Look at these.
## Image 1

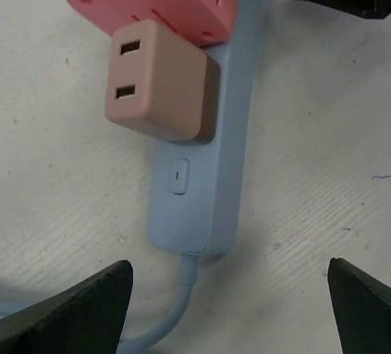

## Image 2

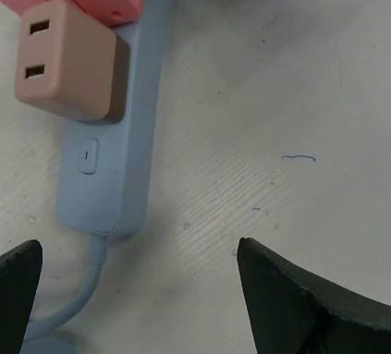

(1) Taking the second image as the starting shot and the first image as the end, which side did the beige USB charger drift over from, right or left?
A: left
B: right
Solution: A
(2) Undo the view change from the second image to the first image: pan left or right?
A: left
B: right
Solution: B
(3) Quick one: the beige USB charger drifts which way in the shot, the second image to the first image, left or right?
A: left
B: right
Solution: B
